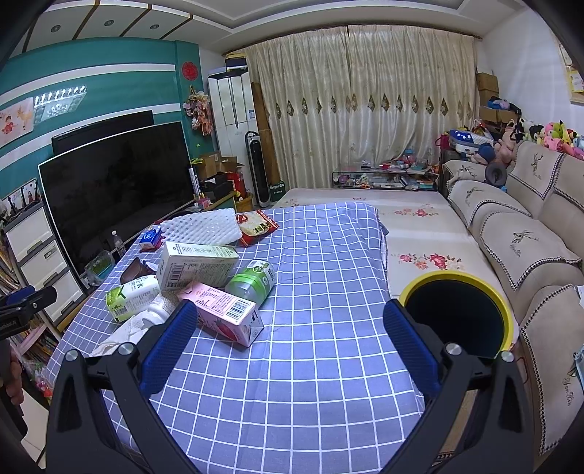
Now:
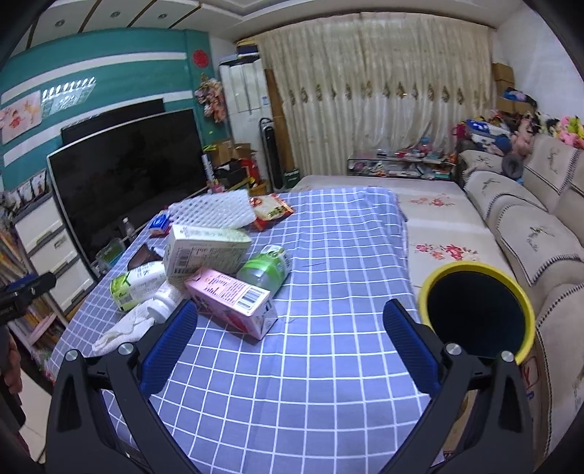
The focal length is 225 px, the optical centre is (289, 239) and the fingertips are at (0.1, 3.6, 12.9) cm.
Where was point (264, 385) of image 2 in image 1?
[253, 387]
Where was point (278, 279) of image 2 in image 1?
[263, 291]
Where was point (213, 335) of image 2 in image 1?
[205, 343]
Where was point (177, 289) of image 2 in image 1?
[170, 301]
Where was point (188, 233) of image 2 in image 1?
[180, 249]
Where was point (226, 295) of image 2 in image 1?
[216, 306]
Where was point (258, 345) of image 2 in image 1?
[246, 352]
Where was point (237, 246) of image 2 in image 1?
[225, 261]
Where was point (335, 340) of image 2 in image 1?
[316, 345]
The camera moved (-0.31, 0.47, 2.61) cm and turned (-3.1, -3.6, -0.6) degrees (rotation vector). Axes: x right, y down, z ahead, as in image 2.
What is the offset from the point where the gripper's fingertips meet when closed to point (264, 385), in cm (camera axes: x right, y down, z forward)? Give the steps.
Same point in image 1: (253, 387)
Lens distortion: too large to triangulate
Estimated depth ≈ 18.6 cm
Right of the camera ≈ -2.4 cm
Down from the camera ≈ 14.3 cm
From the fingertips = (right, down, depth) - fingertips = (-2.4, 14.3, 18.6) - (0.1, 3.6, 12.9) = (-2.5, 10.7, 5.7) cm
Between the fingers? no
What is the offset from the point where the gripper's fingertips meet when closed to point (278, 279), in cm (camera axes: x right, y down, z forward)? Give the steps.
Same point in image 1: (263, 291)
Lens distortion: small
Corrected for the turn = (263, 291) rotated by (3.1, 3.6, 0.6) degrees = (277, 278)
Shift in x = 277 - 278 = -1 px, too small to triangulate
Estimated depth ≈ 28.7 cm
Right of the camera = (x - centre x) × depth / focal length = (278 - 289) × 28.7 / 225 = -1.4 cm
Down from the camera = (y - centre y) × depth / focal length = (279 - 239) × 28.7 / 225 = 5.1 cm
From the fingertips = (right, down, depth) - fingertips = (-1.4, 5.1, 28.7) - (0.1, 3.6, 12.9) = (-1.5, 1.5, 15.8) cm
Between the fingers? no
